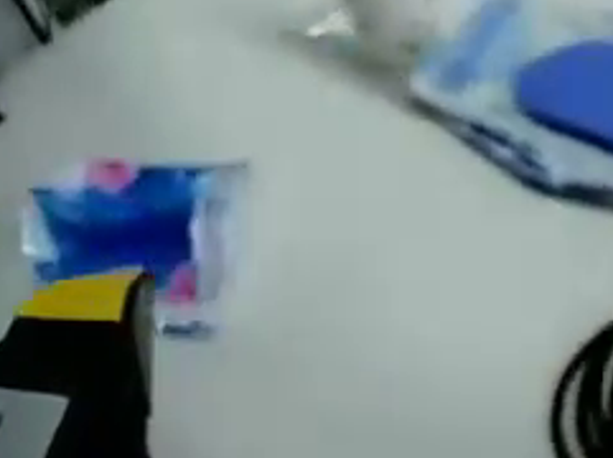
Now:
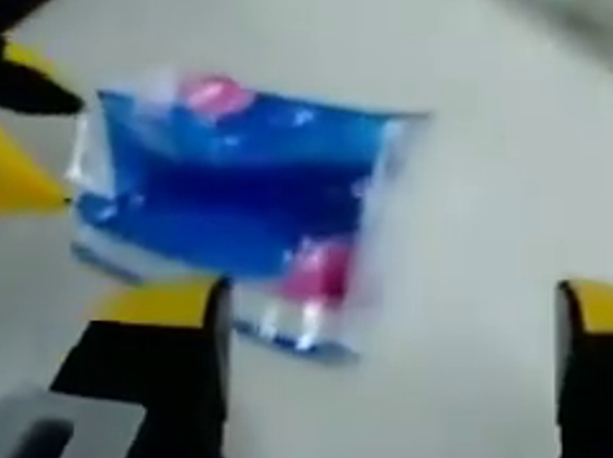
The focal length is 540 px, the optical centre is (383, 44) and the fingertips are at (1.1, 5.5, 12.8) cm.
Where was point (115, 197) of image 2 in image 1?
[57, 260]
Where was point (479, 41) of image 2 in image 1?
[291, 96]
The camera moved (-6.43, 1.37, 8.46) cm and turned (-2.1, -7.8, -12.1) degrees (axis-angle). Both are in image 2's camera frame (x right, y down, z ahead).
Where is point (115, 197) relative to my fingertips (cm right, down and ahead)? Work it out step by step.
In image 1: (57, 260)
Lens distortion: too large to triangulate
Estimated depth ≈ 19.2 cm
Right of the camera ≈ -10.8 cm
Down from the camera ≈ 6.1 cm
From the fingertips = (right, down, depth) − fingertips = (-10.8, 6.1, 19.2) − (1.1, 5.5, 12.8) = (-11.9, 0.6, 6.4) cm
Between the fingers? no
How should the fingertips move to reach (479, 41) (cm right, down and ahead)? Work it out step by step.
In image 1: (291, 96)
Lens distortion: small
With the camera's turn undone = (291, 96) rotated by (2.1, 7.8, 12.1) degrees = (358, 63)
Parallax in x = 358 − 479 = -121 px
Pixels from centre = 358 − 383 = -25 px
Depth = (focal length × move right − pixels from centre × move ahead) ÷ parallax = (540 × (-6.43) − (-25) × 8.46) ÷ (-121) = (-3472.2 − (-211.5)) ÷ (-121) = -3260.7 ÷ (-121) = 26.9 cm
Right of the camera = (x − centre x) × depth ÷ focal length = (479 − 383) × 26.9 ÷ 540 = 4.8 cm
Down from the camera = (y − centre y) × depth ÷ focal length = (41 − 44) × 26.9 ÷ 540 = -0.1 cm
From the fingertips = (right, down, depth) − fingertips = (4.8, -0.1, 26.9) − (1.1, 5.5, 12.8) = (3.7, -5.6, 14.1) cm
Between the fingers? no
